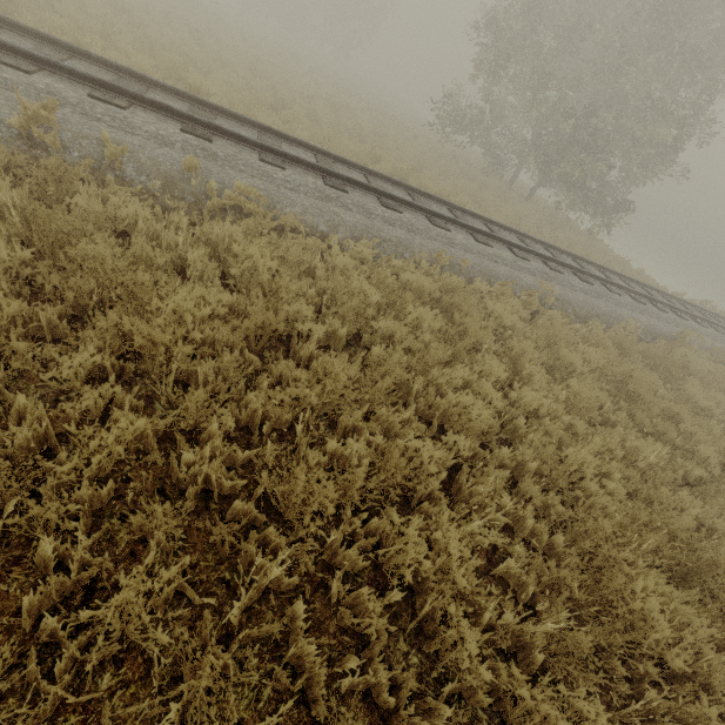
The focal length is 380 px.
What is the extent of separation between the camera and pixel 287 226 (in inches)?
254

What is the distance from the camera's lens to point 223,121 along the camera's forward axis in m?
8.33

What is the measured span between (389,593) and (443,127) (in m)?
23.0

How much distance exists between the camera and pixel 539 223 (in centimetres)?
1825

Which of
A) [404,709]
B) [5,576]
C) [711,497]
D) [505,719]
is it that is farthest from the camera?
[711,497]

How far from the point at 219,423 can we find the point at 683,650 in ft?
15.3

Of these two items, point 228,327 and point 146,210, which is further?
point 146,210

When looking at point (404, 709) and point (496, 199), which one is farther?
point (496, 199)

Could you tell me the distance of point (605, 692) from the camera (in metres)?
3.19

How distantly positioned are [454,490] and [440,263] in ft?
16.3

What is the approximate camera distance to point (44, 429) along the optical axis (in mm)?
2694

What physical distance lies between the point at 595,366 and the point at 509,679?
613 centimetres

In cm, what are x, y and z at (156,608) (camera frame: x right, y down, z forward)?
(-124, 148, 230)

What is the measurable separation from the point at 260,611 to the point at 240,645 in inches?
8.7

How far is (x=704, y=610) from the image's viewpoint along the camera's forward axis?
378 cm

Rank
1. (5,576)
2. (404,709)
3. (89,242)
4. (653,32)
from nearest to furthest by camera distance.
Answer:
(5,576)
(404,709)
(89,242)
(653,32)

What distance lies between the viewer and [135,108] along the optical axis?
6.70 m

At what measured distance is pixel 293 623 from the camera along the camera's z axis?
102 inches

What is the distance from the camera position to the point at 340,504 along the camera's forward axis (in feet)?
11.4

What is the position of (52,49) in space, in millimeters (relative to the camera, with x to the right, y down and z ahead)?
(-5745, -5802, 7010)

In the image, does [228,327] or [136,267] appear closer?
[228,327]

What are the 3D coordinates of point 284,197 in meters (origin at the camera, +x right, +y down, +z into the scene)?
(-1.42, -3.04, 6.93)
